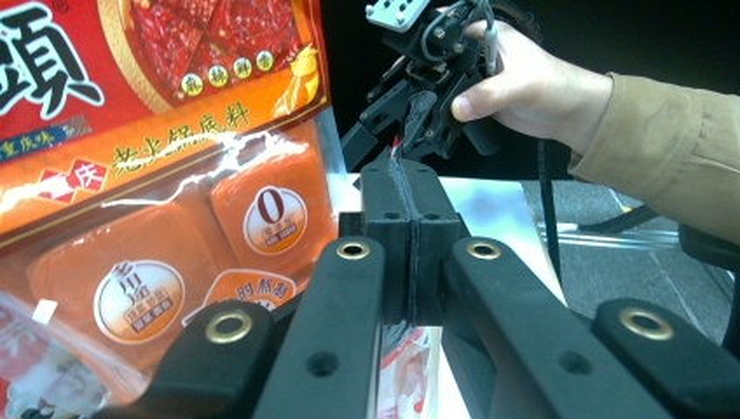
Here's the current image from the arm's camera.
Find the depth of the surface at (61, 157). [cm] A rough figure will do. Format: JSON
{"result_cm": 13}

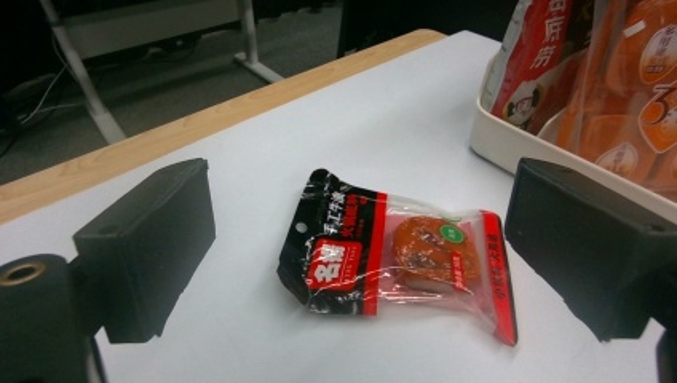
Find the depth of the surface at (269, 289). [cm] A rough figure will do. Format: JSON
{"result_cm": 23}

